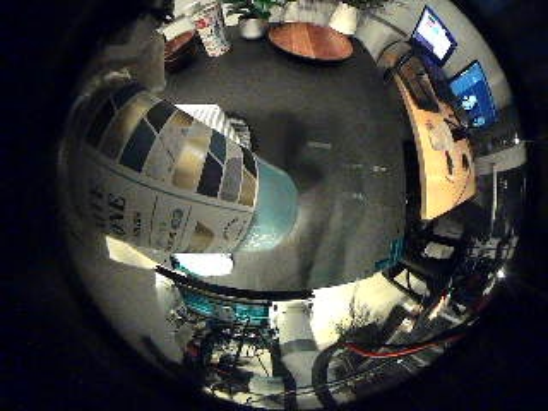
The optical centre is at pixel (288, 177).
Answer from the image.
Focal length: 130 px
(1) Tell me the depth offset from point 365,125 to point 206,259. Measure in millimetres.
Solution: -88 mm
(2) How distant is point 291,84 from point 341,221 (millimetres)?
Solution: 335 mm
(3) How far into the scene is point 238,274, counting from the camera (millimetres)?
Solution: 214 mm
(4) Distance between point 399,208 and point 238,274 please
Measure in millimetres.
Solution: 417 mm
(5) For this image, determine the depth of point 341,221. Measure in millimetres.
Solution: 247 mm
